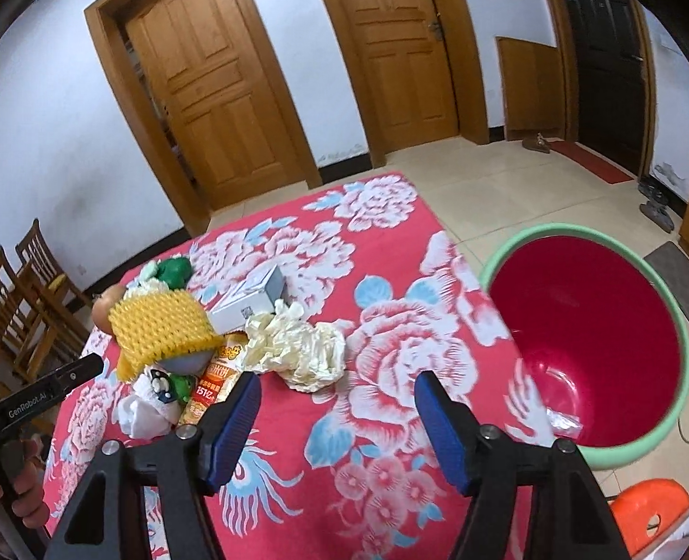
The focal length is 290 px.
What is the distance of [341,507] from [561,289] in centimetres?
33.4

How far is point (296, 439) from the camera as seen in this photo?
0.159 meters

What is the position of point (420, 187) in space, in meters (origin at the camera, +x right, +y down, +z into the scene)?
(0.424, -0.526, 1.506)

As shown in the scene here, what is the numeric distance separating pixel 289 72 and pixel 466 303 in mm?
1697

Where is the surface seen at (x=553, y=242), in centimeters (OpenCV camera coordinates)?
(22.8, -4.6, 24.9)

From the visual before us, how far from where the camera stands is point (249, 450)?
0.519 feet

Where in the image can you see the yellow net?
(162, 323)

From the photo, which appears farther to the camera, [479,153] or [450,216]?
[479,153]

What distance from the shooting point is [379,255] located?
27.2cm

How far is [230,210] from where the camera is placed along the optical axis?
77.77 inches

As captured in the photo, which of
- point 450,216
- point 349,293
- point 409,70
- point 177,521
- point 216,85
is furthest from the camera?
point 409,70

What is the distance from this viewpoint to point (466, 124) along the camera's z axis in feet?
6.194

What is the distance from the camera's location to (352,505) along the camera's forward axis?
0.397ft

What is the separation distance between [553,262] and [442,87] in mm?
2170

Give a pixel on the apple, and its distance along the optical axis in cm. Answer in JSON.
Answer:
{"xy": [103, 309], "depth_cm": 26.4}

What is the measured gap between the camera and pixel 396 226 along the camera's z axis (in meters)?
0.301

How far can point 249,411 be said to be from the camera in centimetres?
9.6

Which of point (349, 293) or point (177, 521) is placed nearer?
point (177, 521)

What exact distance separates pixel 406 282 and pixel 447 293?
37mm
